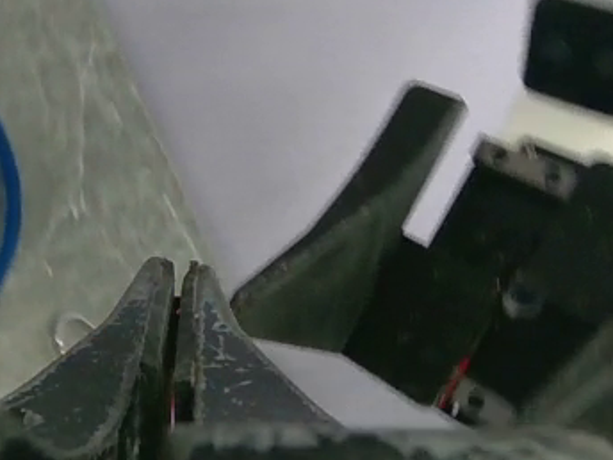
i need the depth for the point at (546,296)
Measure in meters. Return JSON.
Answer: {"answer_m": 0.256}
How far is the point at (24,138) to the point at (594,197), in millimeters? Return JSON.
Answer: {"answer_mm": 512}
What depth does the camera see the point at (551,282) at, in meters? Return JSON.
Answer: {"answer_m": 0.255}
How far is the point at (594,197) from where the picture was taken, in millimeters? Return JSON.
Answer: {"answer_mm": 258}
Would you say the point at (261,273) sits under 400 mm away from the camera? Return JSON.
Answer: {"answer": true}
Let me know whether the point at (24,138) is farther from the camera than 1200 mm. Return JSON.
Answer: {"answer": false}
